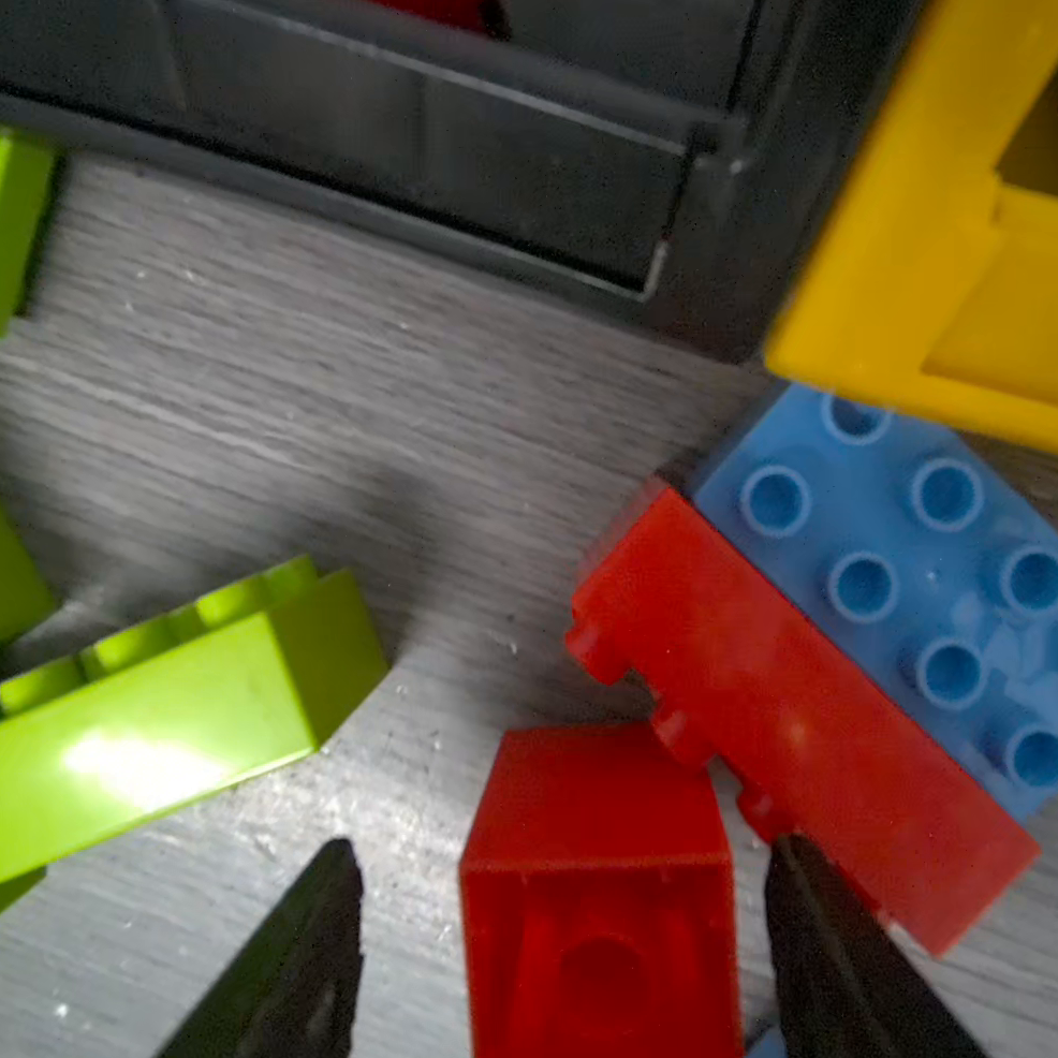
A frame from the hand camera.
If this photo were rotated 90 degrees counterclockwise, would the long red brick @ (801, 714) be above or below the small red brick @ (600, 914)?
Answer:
Above
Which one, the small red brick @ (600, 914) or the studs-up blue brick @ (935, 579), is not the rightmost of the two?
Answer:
The small red brick
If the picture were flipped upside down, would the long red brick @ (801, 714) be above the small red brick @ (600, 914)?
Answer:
No
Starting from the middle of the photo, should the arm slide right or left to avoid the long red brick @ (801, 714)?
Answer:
Left
